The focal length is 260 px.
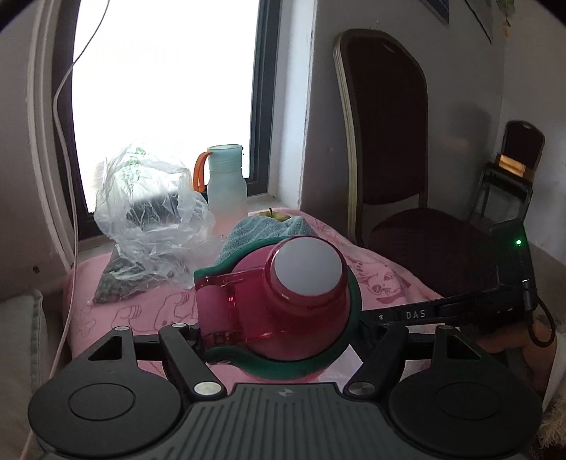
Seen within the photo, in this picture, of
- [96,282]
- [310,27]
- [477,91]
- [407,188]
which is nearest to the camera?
[96,282]

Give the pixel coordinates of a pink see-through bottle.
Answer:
(283, 304)

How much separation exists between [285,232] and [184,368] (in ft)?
0.84

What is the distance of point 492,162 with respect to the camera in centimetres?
145.5

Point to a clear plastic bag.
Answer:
(149, 209)

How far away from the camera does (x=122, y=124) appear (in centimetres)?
41.4

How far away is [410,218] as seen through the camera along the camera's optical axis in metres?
0.60

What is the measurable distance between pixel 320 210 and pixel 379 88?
0.33 m

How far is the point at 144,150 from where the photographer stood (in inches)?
10.75

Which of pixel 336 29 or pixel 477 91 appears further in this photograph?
pixel 477 91

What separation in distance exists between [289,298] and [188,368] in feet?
0.14

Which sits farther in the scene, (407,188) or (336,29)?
(407,188)

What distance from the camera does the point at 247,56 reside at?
1.598 feet

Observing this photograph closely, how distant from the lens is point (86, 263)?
356mm

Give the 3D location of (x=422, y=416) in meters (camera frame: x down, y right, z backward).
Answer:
(0.039, 0.031, -0.045)

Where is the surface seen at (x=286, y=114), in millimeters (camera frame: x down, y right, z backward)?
(-306, 0, -548)

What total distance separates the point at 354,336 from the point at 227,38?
0.62 metres

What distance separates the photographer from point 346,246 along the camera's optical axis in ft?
1.55

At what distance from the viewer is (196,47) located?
0.41 m

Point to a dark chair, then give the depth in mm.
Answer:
[389,142], 541 mm
